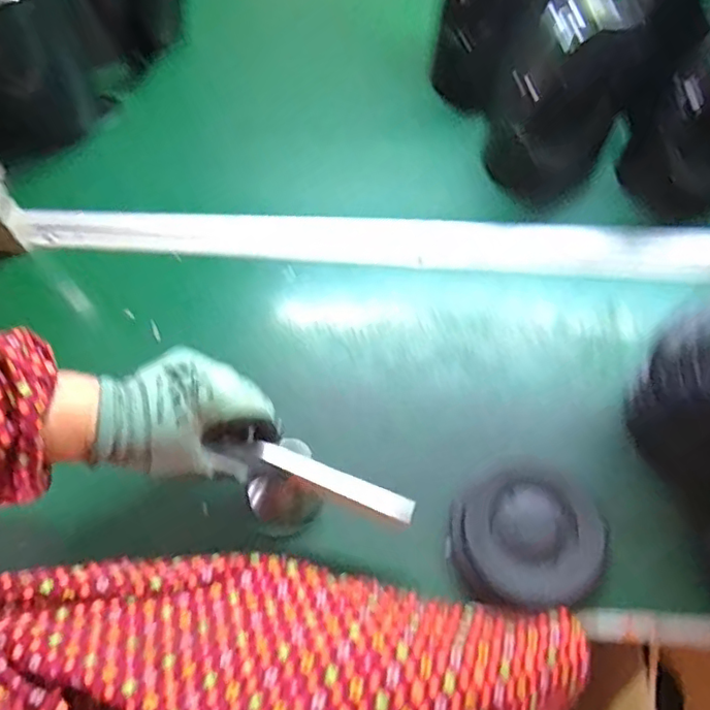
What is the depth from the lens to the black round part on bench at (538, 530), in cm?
48.4
